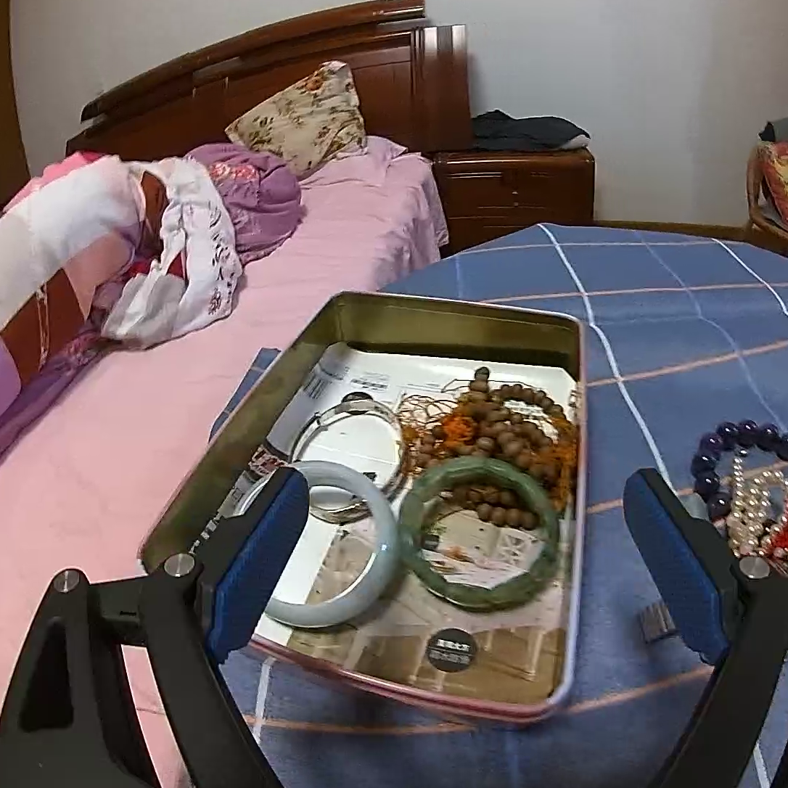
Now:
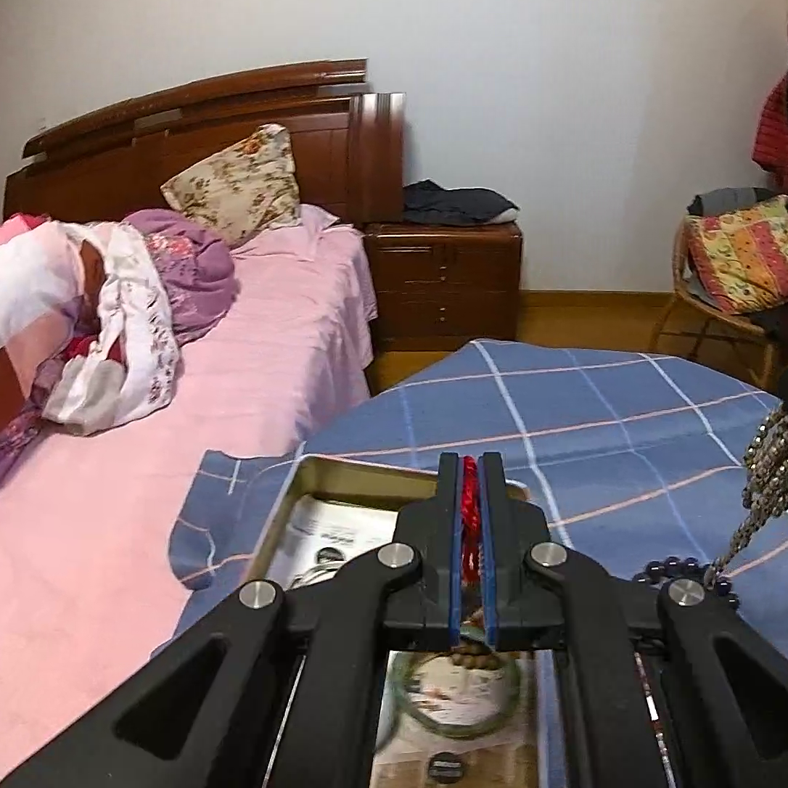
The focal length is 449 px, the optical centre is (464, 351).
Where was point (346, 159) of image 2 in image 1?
[411, 92]
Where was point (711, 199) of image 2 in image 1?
[783, 127]
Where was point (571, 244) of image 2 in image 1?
[645, 174]
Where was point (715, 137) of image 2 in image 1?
[784, 69]
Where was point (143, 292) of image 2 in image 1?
[205, 213]
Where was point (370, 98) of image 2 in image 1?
[431, 31]
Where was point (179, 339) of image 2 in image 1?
[243, 257]
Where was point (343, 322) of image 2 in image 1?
[411, 239]
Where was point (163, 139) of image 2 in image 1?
[224, 87]
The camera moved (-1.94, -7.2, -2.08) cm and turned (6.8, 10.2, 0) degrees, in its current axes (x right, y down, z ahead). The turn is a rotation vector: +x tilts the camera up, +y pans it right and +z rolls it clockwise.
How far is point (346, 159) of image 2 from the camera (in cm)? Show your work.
In image 1: (411, 92)
Lens distortion: too large to triangulate
Depth ≈ 141.9 cm
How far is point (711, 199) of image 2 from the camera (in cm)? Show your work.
In image 1: (783, 127)
Lens distortion: too large to triangulate
Depth ≈ 131.6 cm
